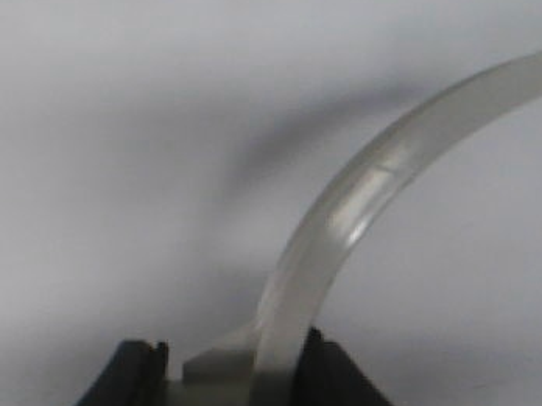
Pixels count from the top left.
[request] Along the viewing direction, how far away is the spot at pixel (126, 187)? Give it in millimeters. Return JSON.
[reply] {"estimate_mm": 196}
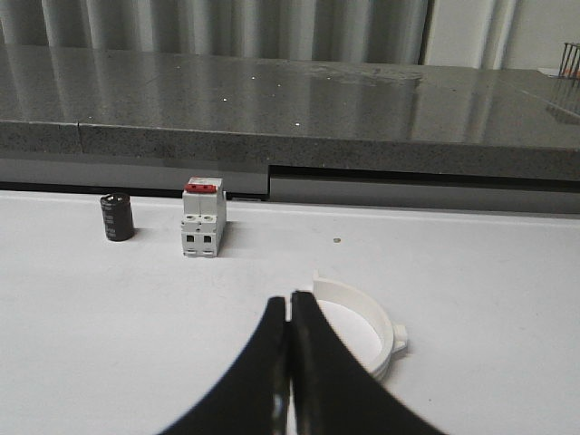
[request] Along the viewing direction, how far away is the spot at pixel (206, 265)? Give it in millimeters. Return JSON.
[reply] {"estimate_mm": 457}
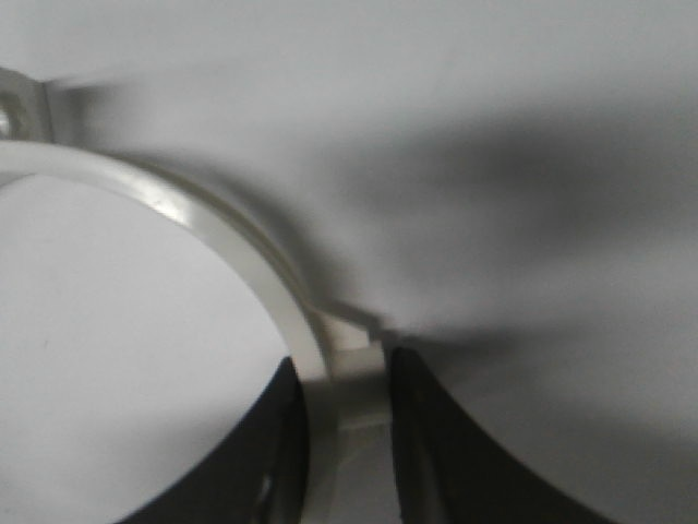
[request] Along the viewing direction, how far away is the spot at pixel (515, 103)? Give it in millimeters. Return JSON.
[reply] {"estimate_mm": 115}
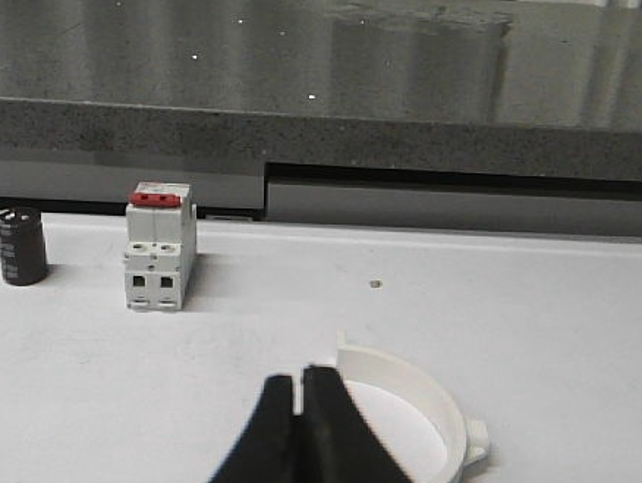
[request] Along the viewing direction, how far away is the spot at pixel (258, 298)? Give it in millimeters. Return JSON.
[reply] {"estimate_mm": 489}
